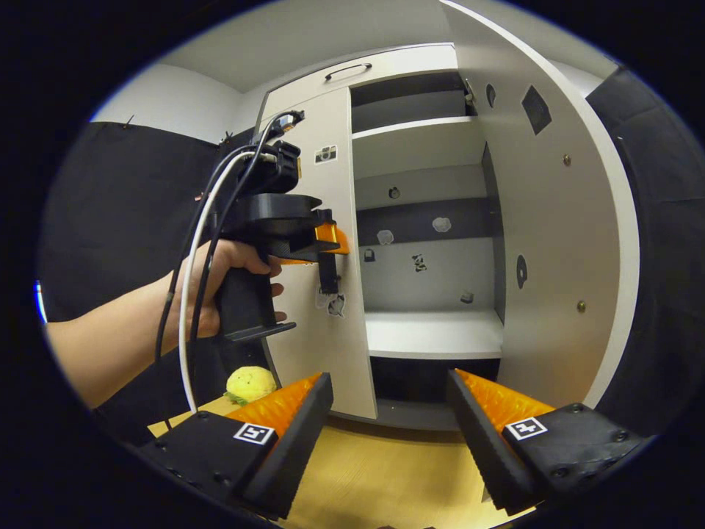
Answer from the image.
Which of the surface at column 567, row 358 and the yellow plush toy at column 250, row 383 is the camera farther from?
The yellow plush toy at column 250, row 383
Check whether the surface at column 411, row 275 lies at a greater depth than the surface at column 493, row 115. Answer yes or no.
Yes
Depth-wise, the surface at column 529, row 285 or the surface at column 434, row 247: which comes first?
The surface at column 529, row 285
